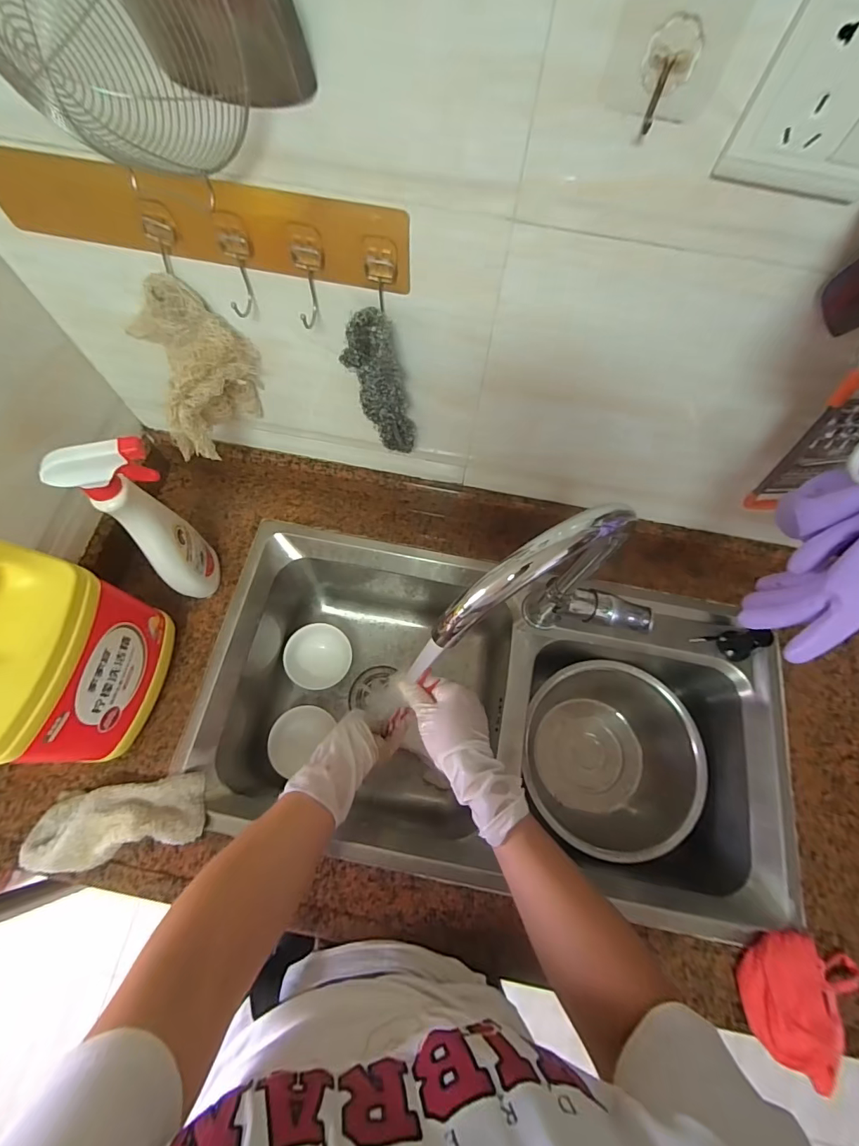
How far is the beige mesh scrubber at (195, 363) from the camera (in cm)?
46.6
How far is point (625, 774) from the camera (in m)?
0.641
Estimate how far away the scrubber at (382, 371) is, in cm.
46.3
